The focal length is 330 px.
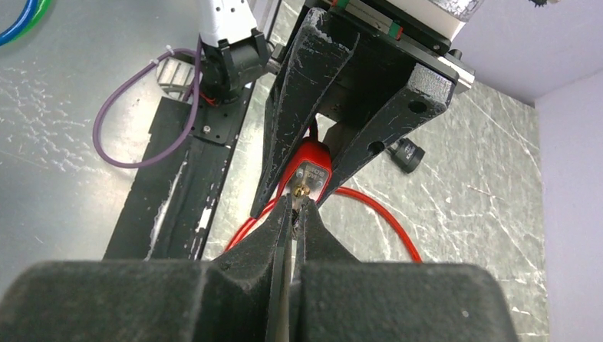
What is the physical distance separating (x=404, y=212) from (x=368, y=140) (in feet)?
1.654

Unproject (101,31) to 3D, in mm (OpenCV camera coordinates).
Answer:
(-315, -220, 525)

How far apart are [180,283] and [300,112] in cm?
12.9

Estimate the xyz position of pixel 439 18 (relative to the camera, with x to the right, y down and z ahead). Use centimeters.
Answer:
(5.3, -5.9, 12.5)

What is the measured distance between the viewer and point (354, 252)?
0.573 m

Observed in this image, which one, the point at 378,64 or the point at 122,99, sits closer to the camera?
the point at 378,64

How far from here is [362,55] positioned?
5.51 inches

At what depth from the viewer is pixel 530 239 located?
0.714 m

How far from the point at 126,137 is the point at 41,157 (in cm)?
10.7

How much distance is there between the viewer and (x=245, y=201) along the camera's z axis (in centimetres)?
53.4

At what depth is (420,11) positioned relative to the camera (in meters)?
0.126

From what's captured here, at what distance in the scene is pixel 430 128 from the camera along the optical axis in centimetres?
70.1

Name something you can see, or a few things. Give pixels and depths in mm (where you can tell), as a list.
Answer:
- key [299, 200]
- lock [311, 170]: 157 mm

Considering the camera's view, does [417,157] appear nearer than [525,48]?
Yes

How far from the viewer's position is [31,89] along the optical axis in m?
0.473

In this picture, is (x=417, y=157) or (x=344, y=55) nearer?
(x=344, y=55)

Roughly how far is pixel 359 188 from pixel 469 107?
1.212ft

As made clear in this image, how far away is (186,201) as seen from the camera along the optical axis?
1.652ft
